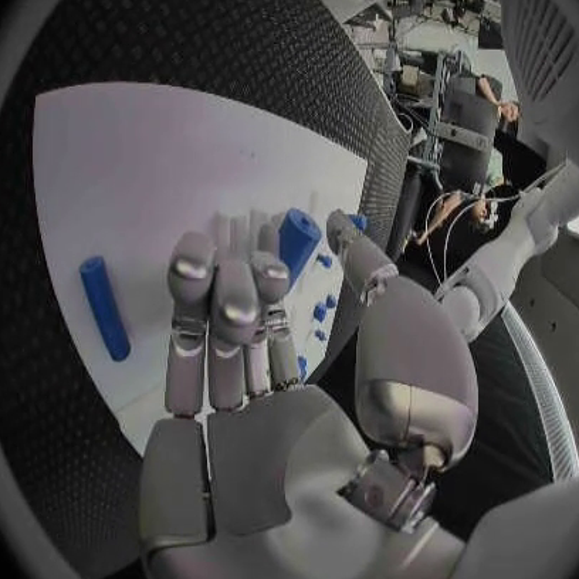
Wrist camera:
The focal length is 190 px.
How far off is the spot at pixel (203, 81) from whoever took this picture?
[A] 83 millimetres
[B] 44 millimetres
A
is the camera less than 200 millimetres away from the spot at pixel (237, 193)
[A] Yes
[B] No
A
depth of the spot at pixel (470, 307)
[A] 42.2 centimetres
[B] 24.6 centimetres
B
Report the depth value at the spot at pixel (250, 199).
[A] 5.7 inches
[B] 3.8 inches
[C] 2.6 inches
A
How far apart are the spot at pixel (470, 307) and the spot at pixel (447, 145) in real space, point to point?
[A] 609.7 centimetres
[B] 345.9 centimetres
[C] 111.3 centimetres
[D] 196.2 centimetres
C
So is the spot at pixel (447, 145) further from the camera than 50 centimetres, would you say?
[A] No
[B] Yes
B
